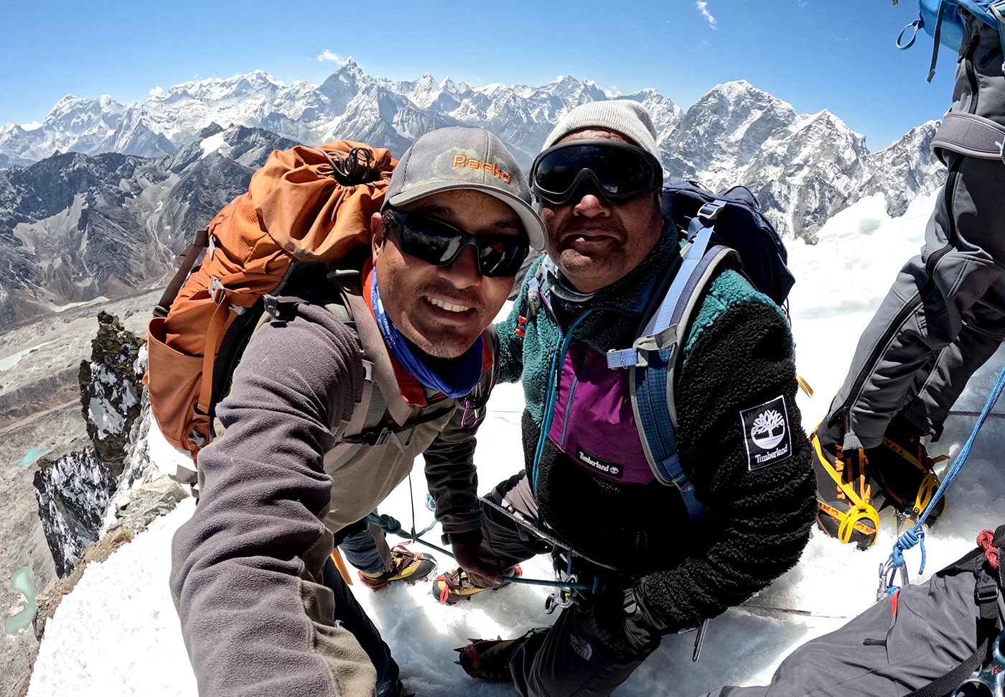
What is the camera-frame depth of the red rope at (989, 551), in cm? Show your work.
Edges: (985, 529), (994, 570)
True size parallel to the image plane ≈ 4.5 cm
Size in pixels = sqrt((994 - 985)^2 + (570 - 529)^2) = 42 px
Focal length ≈ 580 px
Depth = focal length * true size / size in pixels = 580 * 4.5 / 42 = 62.1 cm
